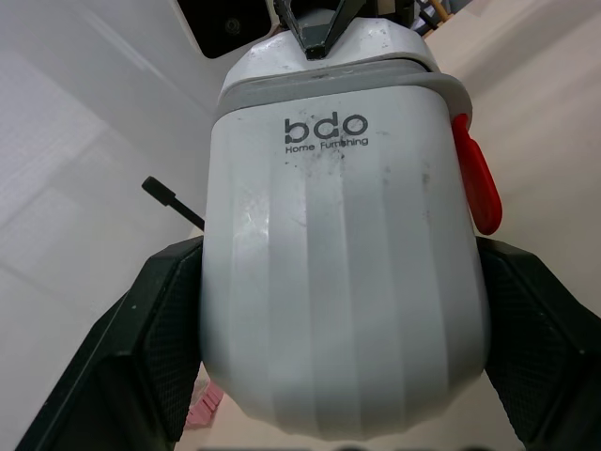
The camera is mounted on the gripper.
Seen from the camera, which is farther off, pixel (223, 106) or pixel (399, 417)? Pixel (223, 106)
Find the depth of pixel (300, 32). Use cm. Round it. Write numbers in words. Ten centimetres
Guess how far pixel (405, 141) is from the lens. Use cm. Round it. Write numbers in words. Eight centimetres
